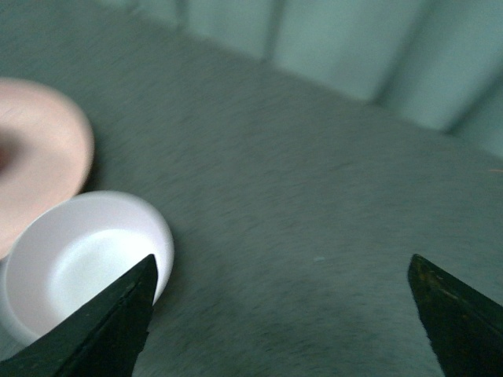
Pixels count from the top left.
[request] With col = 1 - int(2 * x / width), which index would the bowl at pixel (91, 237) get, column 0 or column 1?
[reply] Column 1
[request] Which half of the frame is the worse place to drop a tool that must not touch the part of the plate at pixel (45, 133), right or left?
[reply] Left
